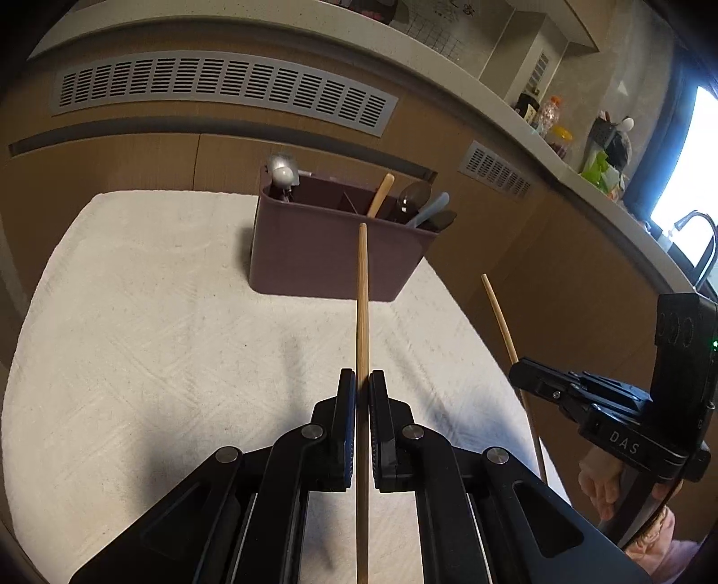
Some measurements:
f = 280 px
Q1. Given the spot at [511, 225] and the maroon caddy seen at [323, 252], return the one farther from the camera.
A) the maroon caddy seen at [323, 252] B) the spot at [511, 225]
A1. B)

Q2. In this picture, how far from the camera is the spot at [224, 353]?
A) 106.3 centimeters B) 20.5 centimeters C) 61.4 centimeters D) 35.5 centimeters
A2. B)

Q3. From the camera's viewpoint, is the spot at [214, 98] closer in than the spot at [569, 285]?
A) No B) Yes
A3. B)

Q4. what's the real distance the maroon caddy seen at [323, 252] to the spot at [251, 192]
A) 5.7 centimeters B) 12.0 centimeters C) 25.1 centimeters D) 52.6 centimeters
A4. C)

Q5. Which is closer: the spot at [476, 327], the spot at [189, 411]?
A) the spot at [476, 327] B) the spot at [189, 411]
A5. B)

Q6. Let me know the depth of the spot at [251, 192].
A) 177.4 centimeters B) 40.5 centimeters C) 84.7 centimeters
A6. B)

